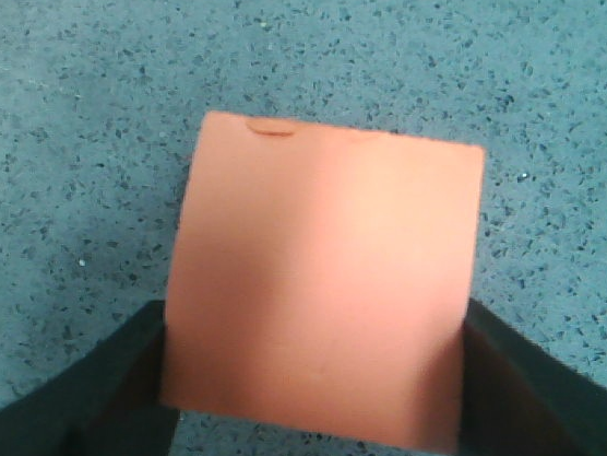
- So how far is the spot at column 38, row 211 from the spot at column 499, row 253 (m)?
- 0.146m.
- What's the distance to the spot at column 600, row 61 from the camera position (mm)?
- 178mm.
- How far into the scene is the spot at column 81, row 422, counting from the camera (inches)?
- 2.8in.
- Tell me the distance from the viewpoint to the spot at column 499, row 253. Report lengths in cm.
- 16.6cm.
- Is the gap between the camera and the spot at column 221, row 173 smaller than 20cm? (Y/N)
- Y.
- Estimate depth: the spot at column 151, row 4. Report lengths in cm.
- 18.7cm.
